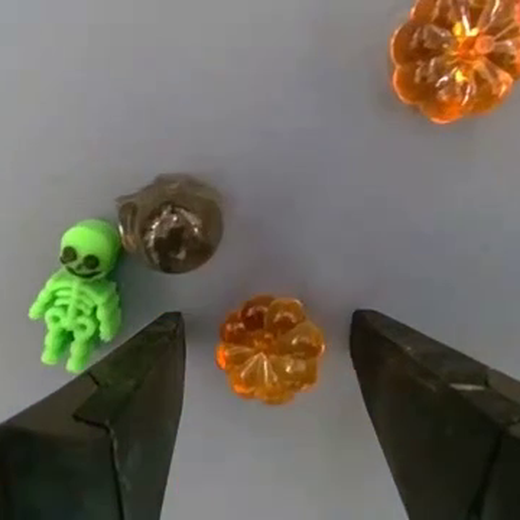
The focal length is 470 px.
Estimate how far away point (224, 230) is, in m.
0.102
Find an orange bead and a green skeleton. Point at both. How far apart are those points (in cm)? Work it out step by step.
Orange bead: at (461, 48), depth ≈ 8.2 cm
Green skeleton: at (75, 305), depth ≈ 9.9 cm
Gap in the image plane ≈ 8.6 cm
Depth gap = 9.9 - 8.2 = 1.7 cm
Total distance = sqrt(gap in the image plane^2 + depth gap^2) = sqrt(8.6^2 + 1.7^2) = 8.8 cm
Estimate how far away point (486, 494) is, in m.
0.061
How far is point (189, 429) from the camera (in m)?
0.119
